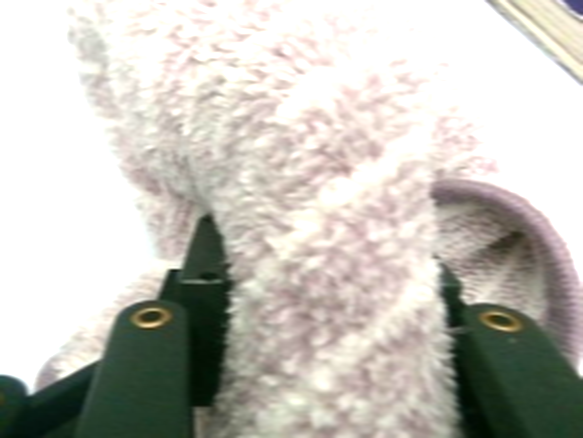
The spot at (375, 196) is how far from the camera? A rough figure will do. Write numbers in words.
three inches
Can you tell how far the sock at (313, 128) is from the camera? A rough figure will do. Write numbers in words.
three inches
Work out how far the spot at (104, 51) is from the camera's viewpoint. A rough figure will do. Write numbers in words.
four inches
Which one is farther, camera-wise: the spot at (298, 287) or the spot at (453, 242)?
the spot at (453, 242)
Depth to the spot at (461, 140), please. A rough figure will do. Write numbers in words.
four inches
